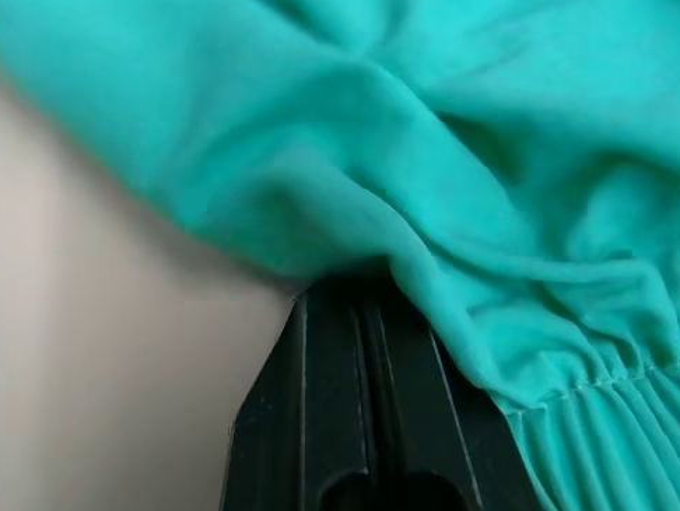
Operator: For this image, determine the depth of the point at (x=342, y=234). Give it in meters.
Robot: 0.070
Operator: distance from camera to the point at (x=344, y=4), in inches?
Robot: 3.5
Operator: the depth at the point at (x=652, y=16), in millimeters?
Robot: 107
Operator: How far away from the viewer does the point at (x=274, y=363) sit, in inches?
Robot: 2.6
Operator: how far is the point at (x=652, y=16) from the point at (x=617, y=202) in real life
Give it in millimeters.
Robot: 47
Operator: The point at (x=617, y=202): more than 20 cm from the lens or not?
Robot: No.
